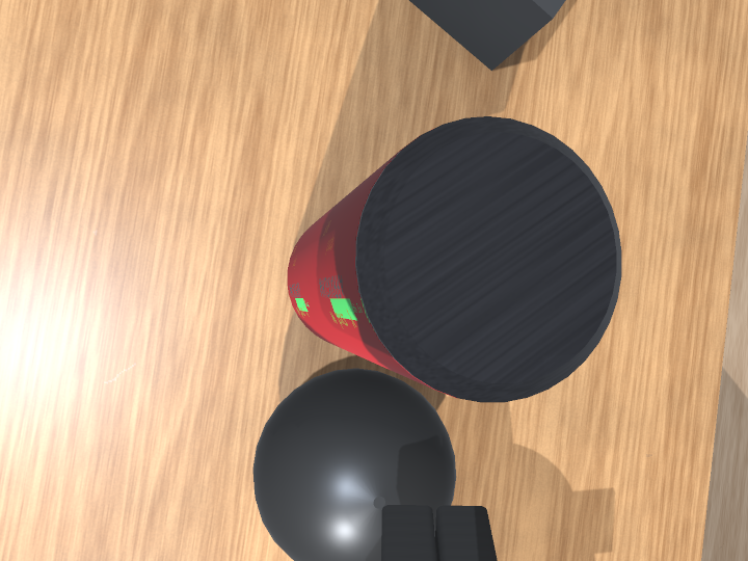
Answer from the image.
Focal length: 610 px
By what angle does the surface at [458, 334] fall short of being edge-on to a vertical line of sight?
90 degrees
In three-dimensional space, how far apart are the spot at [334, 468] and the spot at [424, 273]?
8.8 cm
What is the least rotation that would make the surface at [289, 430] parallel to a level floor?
63 degrees
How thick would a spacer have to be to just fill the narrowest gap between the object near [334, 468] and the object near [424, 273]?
0.5 cm
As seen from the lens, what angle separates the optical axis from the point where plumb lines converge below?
14 degrees
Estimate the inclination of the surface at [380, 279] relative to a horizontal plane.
45 degrees
